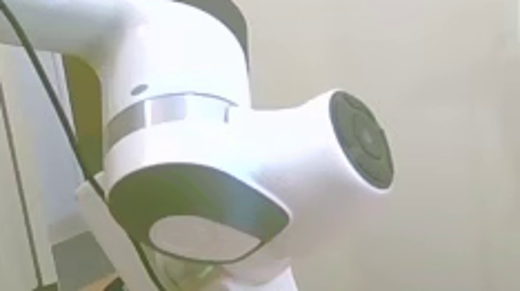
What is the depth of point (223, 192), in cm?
49.8
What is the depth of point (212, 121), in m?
0.507
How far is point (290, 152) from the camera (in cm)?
51.5
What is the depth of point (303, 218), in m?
0.545
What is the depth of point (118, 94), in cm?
53.0
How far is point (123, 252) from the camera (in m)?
0.684
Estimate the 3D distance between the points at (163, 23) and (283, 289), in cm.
22.0
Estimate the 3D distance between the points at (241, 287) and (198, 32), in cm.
18.2
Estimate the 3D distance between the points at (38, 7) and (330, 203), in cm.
20.8
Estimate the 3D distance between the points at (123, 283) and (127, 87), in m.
0.229
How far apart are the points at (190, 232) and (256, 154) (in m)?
0.060
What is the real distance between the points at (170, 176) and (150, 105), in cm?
4.8
